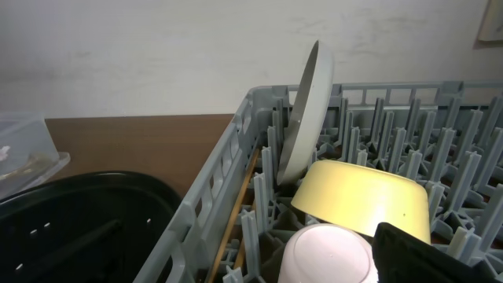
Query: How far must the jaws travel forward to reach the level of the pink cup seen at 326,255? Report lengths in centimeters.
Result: 3.9 cm.
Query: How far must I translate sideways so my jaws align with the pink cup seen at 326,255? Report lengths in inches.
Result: 1.8 in right.
